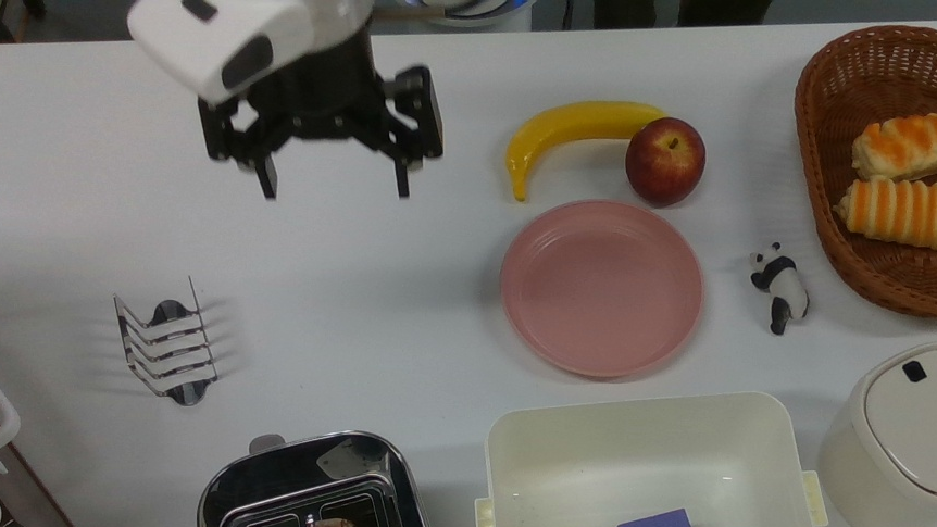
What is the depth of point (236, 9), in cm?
48.3
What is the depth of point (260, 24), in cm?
48.4
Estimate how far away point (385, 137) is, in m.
0.630
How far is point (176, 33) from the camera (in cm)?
48.5
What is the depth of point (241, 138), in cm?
64.0
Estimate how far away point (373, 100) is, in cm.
60.0
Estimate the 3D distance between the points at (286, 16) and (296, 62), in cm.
4.6
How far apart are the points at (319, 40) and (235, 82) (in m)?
0.051
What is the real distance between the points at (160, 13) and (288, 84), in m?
0.079
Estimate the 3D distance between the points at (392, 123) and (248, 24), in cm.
17.1
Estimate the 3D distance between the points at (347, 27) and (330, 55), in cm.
2.2
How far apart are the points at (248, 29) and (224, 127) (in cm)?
14.3
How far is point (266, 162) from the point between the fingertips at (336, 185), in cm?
5.2
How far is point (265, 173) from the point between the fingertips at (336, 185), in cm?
5.2
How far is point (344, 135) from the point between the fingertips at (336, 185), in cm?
6.7
